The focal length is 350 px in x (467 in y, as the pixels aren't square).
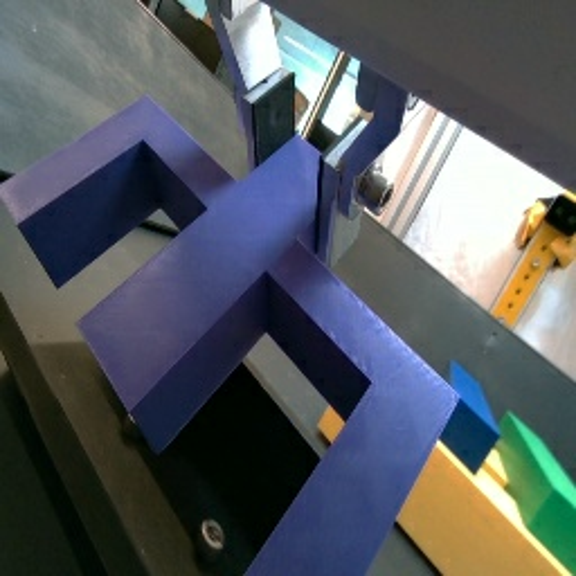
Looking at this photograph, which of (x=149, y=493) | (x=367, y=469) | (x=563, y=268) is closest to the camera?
(x=367, y=469)

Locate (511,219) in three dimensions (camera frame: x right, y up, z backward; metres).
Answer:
(0.388, 0.086, -0.586)

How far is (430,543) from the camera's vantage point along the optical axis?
232 mm

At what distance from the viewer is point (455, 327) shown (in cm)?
51.5

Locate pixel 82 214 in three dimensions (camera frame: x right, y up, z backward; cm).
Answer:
(-7.9, 2.2, -13.8)

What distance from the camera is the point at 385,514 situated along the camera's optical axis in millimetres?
83

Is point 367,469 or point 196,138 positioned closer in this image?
point 367,469

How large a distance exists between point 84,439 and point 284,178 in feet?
0.356

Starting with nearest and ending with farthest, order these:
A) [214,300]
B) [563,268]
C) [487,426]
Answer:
1. [214,300]
2. [487,426]
3. [563,268]

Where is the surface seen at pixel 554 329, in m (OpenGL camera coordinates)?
(0.407, -0.047, -0.518)

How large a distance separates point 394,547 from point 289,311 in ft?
0.580

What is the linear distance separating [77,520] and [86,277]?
0.143 meters

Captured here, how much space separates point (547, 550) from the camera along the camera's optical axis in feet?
0.710

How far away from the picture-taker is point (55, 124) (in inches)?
11.13

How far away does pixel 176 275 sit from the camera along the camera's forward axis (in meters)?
0.113

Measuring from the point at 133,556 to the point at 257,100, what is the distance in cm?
11.2

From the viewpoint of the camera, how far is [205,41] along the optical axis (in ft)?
10.329

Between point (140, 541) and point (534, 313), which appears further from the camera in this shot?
point (534, 313)

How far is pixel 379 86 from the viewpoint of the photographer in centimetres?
10.1

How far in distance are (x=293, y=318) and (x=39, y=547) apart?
0.310ft

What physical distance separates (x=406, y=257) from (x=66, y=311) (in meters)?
0.484

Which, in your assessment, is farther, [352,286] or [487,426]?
[352,286]

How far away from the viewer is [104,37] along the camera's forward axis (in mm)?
346
